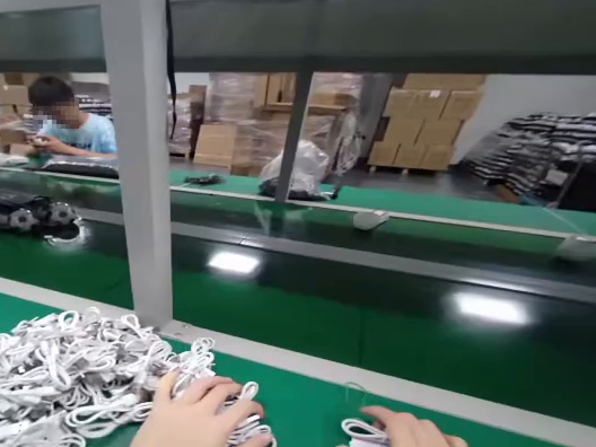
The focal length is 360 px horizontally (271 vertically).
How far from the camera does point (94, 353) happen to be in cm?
31.9

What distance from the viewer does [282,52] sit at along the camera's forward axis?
995mm

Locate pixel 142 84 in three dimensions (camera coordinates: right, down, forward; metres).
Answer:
(-0.129, -0.152, 0.297)

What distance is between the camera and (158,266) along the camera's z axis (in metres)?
0.387

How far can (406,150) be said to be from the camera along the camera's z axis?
5.444m

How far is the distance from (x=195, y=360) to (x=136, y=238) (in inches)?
7.63

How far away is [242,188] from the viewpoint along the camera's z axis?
53.88 inches

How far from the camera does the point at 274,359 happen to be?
0.418 metres

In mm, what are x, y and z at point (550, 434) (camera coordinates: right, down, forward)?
(242, 275, 381)

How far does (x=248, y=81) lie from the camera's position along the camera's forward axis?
13.689ft

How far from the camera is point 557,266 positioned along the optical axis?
3.088ft

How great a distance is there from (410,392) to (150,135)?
1.465 feet

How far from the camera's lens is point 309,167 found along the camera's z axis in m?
1.115

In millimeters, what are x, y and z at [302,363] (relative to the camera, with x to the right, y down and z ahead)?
(7, 226, 421)
